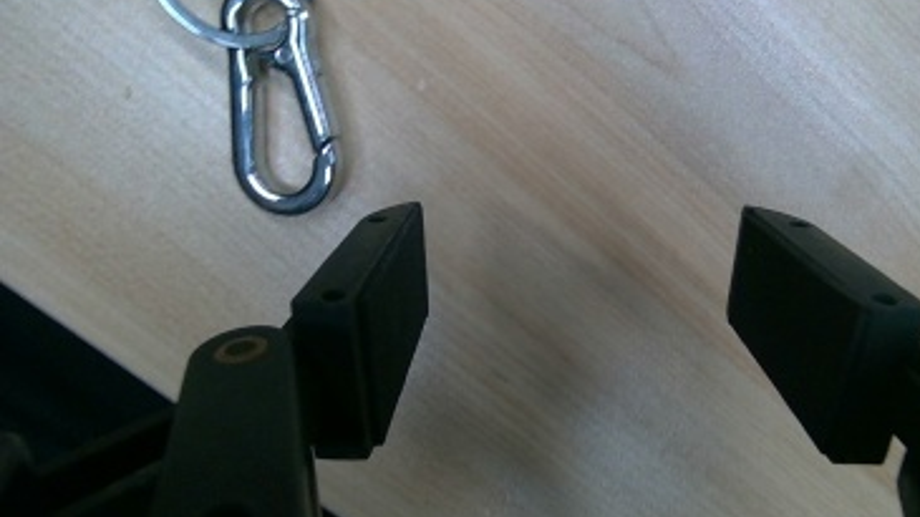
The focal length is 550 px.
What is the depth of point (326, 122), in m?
0.116
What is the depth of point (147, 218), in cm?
12.2
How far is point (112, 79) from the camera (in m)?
0.117
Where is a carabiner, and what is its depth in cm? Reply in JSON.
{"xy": [291, 56], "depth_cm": 11.2}
